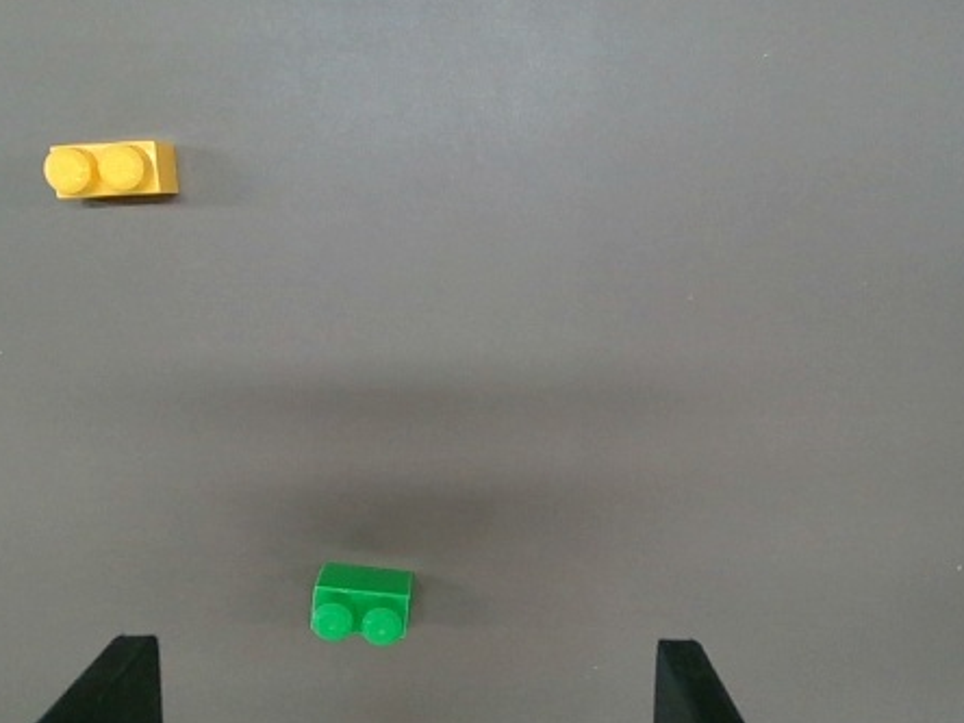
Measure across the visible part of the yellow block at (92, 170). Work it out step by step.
Real span ≈ 7.3 cm
Opposite edges: (44, 173), (174, 167)
Span in pixels = √((174 - 44)² + (173 - 167)²) = 130 px
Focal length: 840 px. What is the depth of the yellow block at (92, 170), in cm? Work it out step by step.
Distance from the camera = focal length × real span / span in pixels = 840 × 7.3 / 130 = 47.2 cm
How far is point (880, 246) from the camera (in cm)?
55.5
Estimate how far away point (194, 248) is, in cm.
54.4
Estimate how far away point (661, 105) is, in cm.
53.6
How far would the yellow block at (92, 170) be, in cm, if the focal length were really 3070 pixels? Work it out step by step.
Distance from the camera = focal length × real span / span in pixels = 3070 × 7.3 / 130 = 172.4 cm
